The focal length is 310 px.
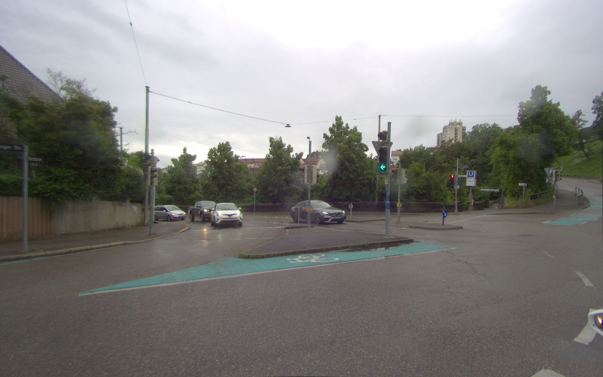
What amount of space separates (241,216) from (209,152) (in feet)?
87.0

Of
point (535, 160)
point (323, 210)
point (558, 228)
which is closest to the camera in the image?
point (558, 228)

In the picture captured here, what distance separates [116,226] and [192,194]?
3184cm

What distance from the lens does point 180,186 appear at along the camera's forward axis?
47.8 metres

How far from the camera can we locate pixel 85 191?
14578 mm

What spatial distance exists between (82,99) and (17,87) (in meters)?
2.17

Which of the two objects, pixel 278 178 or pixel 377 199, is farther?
pixel 278 178

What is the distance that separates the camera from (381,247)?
9071 mm

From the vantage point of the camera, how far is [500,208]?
79.8 feet

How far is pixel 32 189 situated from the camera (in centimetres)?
1210

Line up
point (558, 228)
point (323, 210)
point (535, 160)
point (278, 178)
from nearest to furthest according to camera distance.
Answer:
1. point (558, 228)
2. point (323, 210)
3. point (535, 160)
4. point (278, 178)

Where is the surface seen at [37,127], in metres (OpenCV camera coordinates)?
(-10.05, -2.30, 11.67)

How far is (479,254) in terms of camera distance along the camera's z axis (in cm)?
812

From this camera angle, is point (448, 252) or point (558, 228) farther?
point (558, 228)

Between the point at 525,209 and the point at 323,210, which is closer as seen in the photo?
the point at 323,210

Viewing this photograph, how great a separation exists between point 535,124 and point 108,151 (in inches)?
1467

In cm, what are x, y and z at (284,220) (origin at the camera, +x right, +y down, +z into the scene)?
(-135, 196, 2154)

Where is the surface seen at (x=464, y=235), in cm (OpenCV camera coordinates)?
(595, 160, 1145)

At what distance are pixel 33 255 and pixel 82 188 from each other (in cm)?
657

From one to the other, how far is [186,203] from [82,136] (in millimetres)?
37607

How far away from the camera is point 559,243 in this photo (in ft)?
31.4

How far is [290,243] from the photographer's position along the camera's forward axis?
919 cm

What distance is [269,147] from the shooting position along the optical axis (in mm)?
39697
